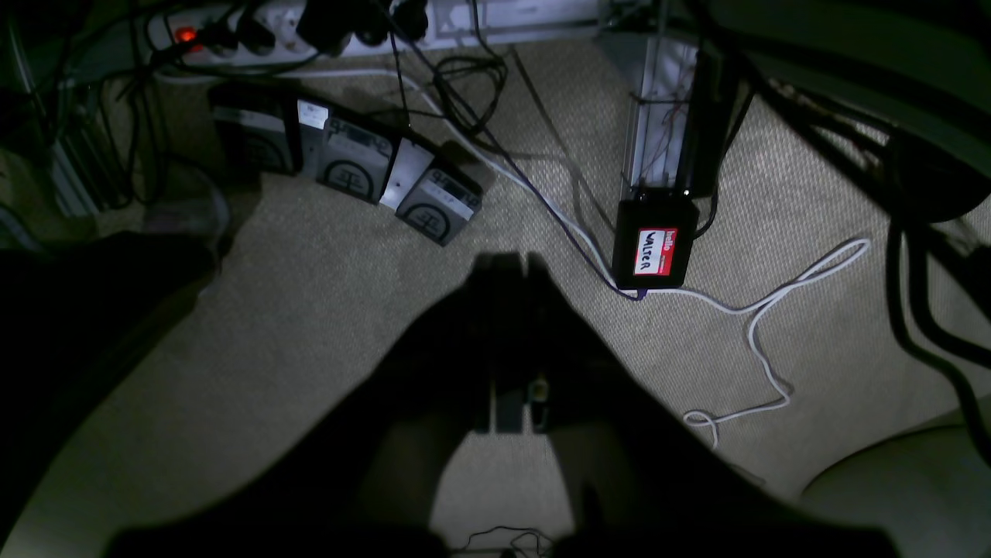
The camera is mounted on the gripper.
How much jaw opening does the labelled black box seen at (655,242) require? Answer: It measures about 10.3 cm.
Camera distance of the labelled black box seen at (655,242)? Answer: About 57.8 cm from the camera.
